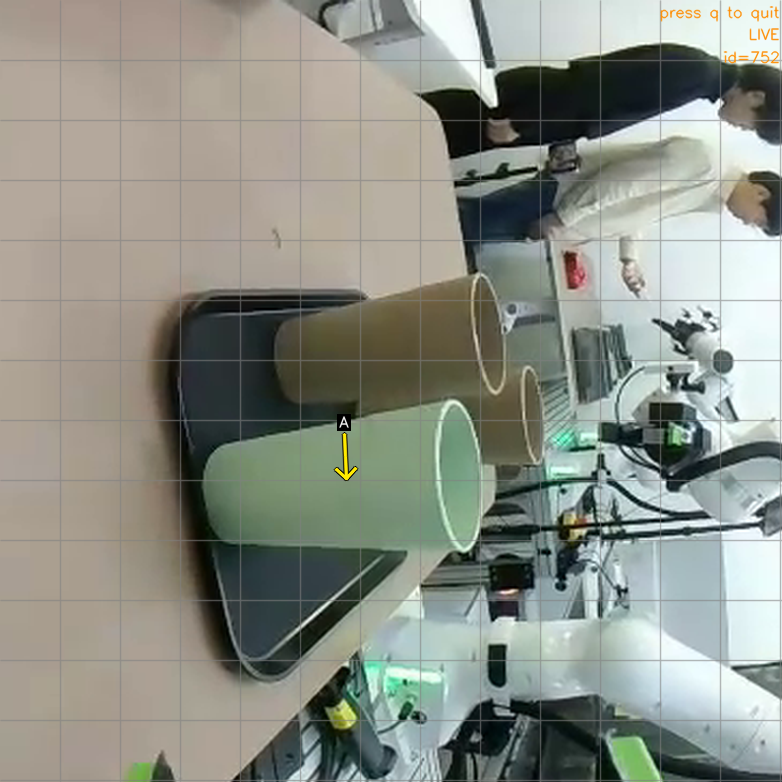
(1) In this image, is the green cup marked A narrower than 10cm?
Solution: Yes.
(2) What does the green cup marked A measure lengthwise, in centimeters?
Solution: 17.2cm.
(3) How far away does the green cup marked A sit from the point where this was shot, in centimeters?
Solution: 42.3cm.
